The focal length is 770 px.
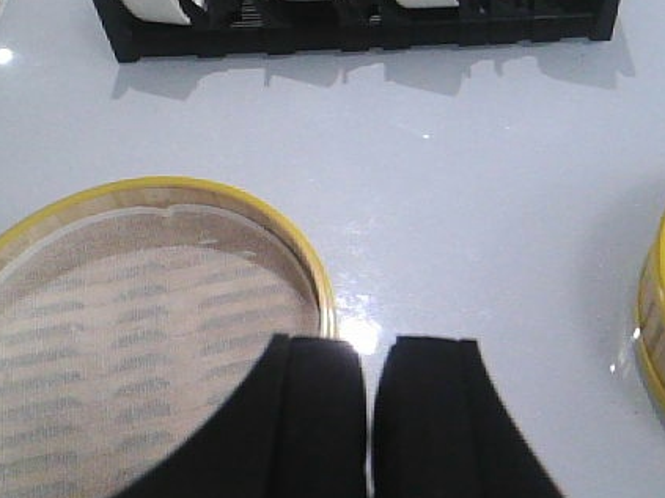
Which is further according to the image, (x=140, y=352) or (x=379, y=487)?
(x=140, y=352)

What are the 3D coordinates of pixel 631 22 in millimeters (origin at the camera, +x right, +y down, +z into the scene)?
(244, -185, 615)

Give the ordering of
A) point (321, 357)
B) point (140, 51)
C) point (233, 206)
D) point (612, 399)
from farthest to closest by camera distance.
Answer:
point (140, 51) > point (233, 206) > point (612, 399) > point (321, 357)

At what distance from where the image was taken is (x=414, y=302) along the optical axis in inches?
19.15

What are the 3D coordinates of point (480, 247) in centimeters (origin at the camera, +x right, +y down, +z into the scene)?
(9.8, -0.1, 50.4)

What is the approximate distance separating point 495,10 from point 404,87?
0.097 m

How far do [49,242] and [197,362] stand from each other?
12.3 cm

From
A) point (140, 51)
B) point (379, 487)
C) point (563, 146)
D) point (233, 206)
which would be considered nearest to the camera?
point (379, 487)

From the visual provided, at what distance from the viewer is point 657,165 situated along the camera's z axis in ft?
1.731

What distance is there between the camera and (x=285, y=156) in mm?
569

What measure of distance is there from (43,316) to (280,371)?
40.7 cm

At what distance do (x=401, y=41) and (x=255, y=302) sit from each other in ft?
0.887

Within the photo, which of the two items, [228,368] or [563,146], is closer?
[228,368]

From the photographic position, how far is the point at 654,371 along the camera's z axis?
16.57 inches

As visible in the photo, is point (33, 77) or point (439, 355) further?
point (33, 77)

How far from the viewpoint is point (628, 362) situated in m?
0.445

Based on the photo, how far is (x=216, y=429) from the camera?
0.089 meters

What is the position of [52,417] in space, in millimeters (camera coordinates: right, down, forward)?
(-152, 92, 437)

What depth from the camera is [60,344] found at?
0.463 m

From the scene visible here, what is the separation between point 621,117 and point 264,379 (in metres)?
0.521

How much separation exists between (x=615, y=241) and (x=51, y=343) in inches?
13.96

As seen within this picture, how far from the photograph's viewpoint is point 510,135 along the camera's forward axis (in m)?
0.557

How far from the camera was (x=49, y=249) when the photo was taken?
487mm
